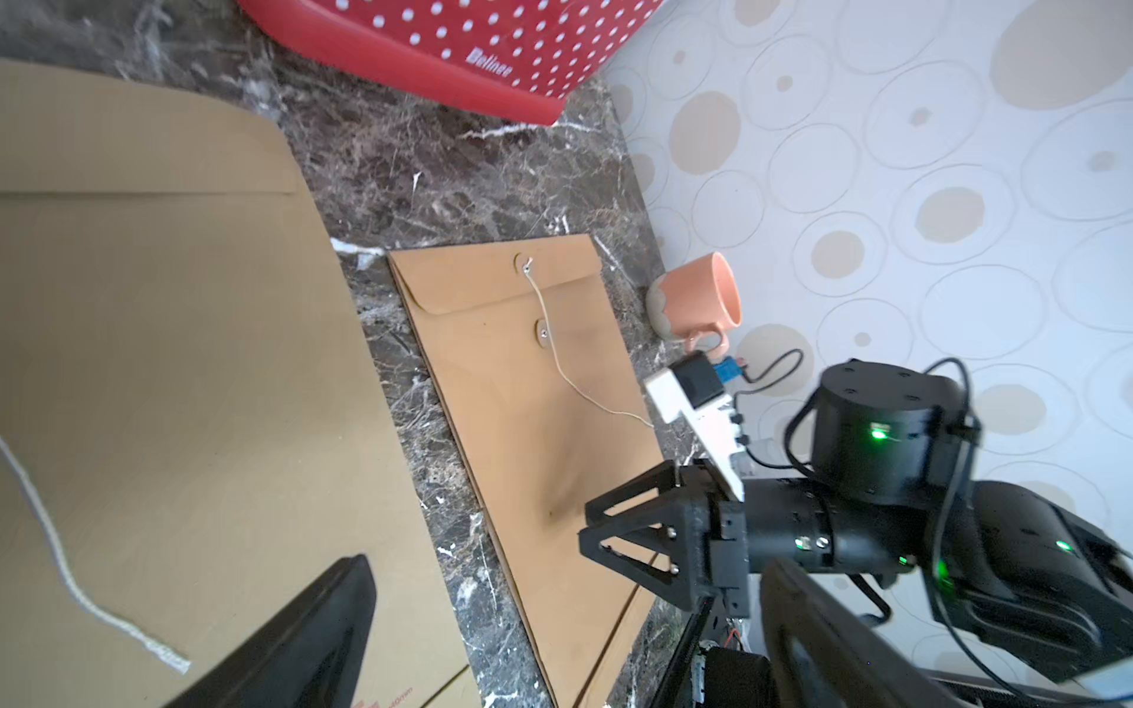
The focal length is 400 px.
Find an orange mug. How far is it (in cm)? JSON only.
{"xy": [694, 296], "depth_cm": 46.7}
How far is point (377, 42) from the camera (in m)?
0.233
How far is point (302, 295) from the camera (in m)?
0.198
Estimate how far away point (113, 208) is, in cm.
15.7
